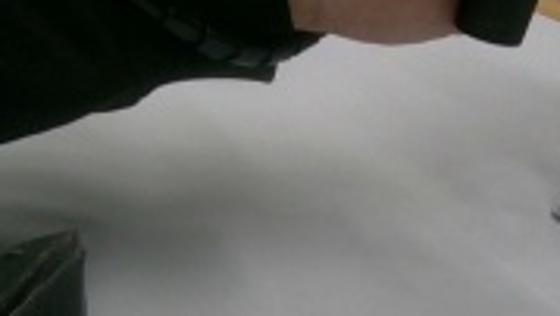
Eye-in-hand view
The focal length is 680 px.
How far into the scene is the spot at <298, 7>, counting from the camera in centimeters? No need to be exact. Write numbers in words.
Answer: twenty-two centimetres
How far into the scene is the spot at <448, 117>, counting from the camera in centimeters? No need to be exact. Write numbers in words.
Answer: forty centimetres
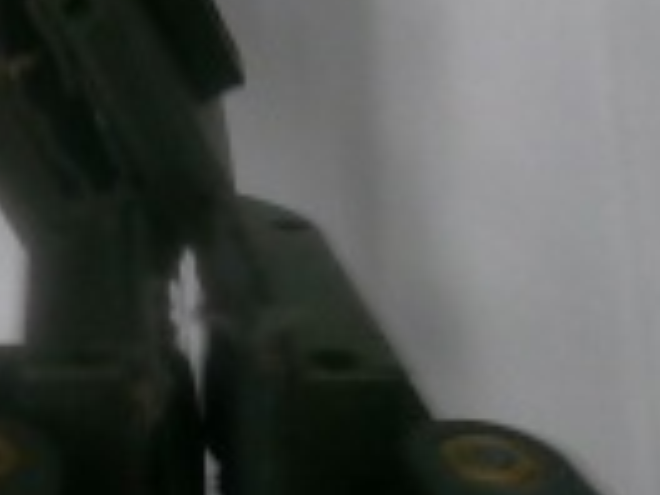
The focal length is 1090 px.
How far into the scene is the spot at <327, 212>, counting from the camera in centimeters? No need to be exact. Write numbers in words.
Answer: twenty-two centimetres
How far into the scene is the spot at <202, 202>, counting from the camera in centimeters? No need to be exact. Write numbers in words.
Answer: ten centimetres
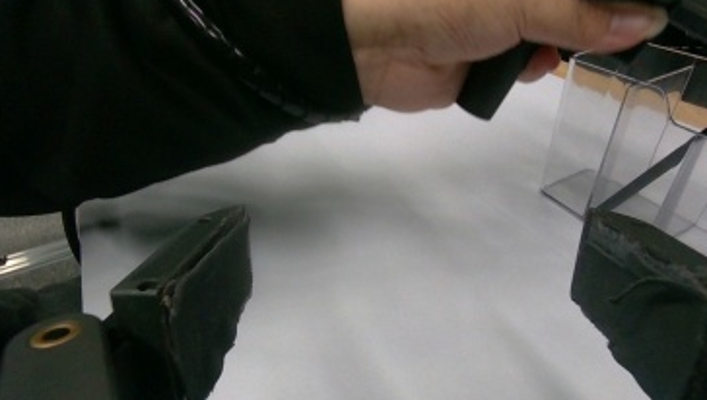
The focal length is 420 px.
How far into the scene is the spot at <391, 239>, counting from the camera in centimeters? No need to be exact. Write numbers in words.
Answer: twenty-eight centimetres
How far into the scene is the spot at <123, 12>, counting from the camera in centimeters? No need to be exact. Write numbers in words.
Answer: nineteen centimetres
